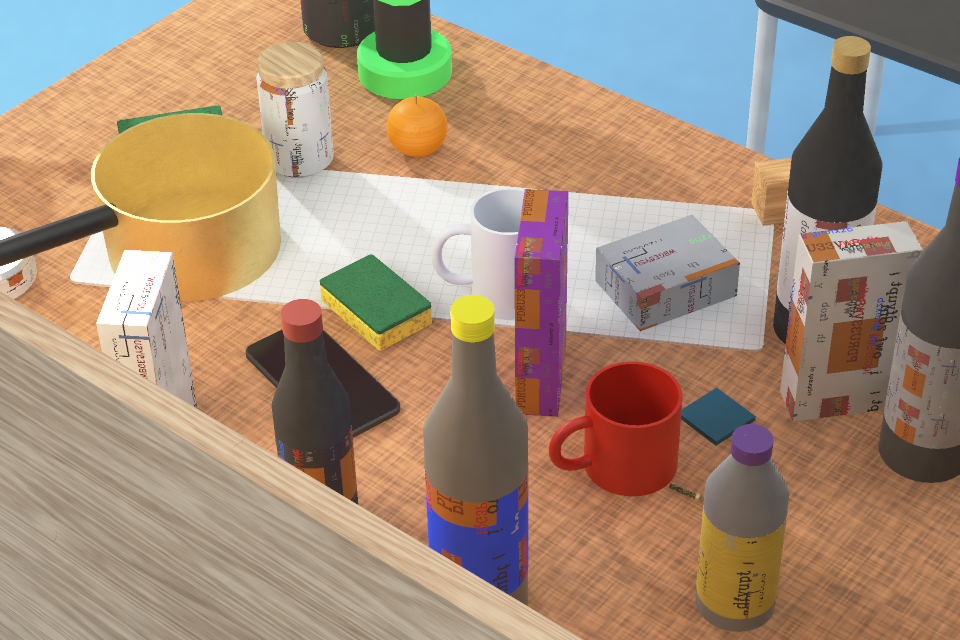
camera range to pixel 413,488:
5 ft.
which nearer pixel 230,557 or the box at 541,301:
Pixel 230,557.
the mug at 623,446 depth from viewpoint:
5 ft.
